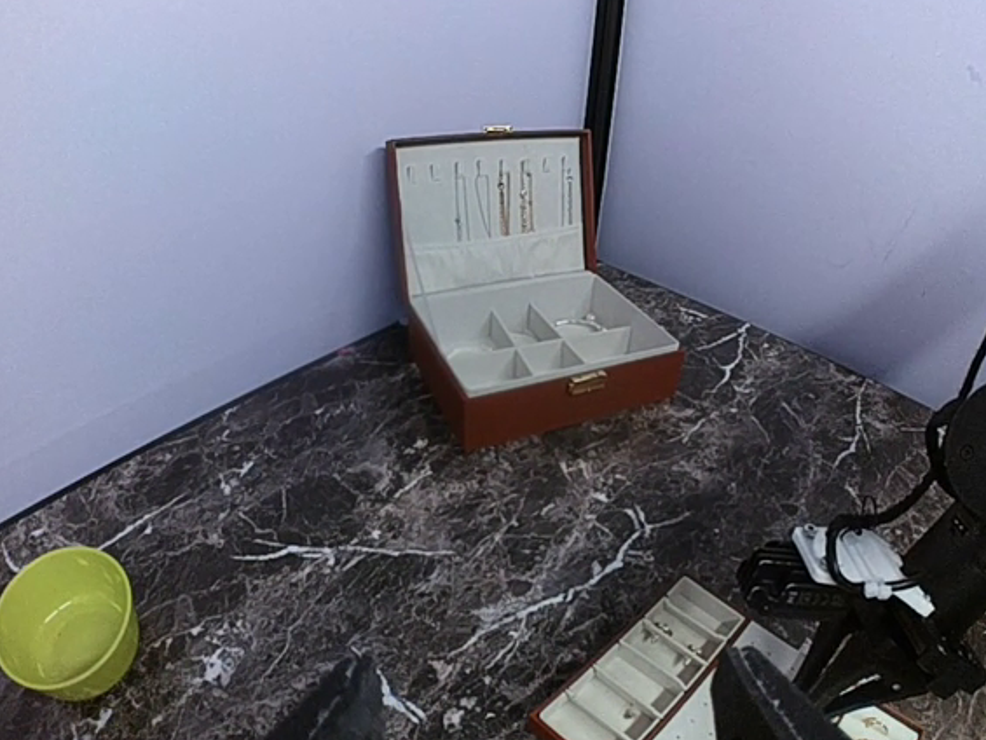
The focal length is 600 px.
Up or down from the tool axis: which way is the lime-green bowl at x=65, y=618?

down

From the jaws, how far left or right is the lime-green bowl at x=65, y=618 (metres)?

0.34 meters left

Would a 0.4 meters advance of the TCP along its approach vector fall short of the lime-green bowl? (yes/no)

no

